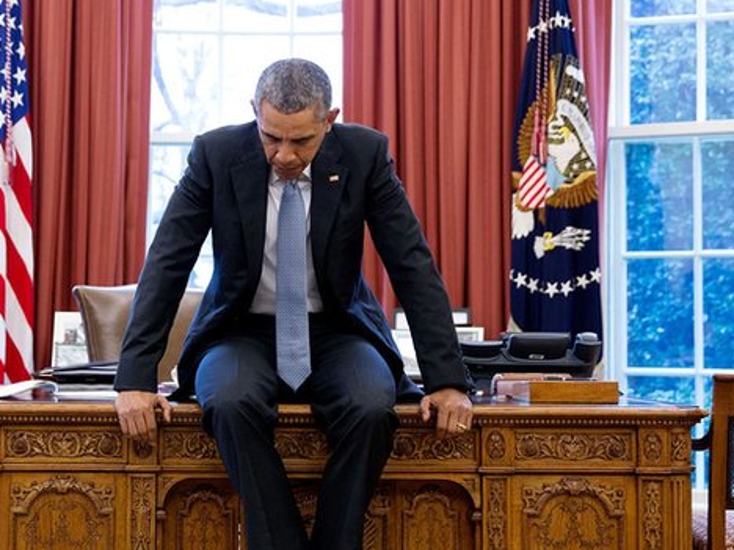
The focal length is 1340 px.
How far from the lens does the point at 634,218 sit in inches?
236

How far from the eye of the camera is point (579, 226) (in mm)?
5541

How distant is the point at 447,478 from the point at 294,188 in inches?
29.0

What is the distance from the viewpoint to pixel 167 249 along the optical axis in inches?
120

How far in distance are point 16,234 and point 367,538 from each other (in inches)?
111

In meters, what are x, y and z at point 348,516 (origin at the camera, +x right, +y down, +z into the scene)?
(-0.04, 0.50, 2.77)

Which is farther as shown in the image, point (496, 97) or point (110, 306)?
point (496, 97)

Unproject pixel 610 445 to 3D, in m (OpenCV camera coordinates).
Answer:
(0.53, 0.38, 3.01)

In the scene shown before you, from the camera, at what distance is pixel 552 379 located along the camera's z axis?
3141mm

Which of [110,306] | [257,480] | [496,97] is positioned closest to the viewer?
[257,480]

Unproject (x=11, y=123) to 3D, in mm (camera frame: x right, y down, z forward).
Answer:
(-1431, -616, 5318)

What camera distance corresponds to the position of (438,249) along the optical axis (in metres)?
5.67

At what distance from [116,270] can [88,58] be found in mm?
901

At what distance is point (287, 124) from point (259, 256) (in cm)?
35

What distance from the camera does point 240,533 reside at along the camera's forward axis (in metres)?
2.97

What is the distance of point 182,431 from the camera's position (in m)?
2.92

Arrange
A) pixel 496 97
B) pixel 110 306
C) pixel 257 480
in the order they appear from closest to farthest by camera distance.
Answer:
pixel 257 480
pixel 110 306
pixel 496 97

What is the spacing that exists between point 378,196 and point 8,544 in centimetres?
115

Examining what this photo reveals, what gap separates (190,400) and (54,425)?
311 millimetres

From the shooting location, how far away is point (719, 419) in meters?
3.15

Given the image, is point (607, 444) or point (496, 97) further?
point (496, 97)

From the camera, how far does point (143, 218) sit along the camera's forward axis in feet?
18.6
